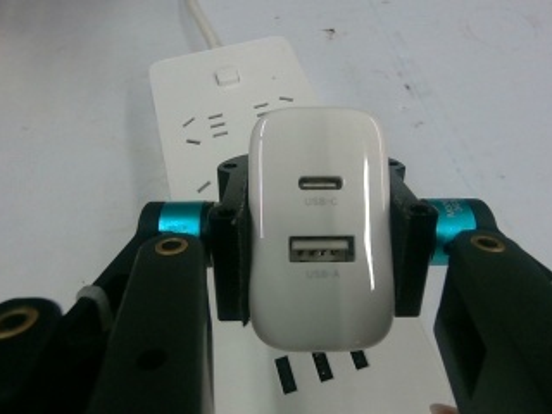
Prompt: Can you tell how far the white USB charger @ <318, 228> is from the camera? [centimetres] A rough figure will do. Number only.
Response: 9

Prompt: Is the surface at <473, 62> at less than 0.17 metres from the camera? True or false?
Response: false

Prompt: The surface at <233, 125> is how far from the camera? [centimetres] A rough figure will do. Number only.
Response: 20

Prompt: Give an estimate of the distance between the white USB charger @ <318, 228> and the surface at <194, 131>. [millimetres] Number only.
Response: 122

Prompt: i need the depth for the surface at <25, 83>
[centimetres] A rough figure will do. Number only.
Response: 26

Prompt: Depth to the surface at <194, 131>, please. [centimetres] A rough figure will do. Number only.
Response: 19

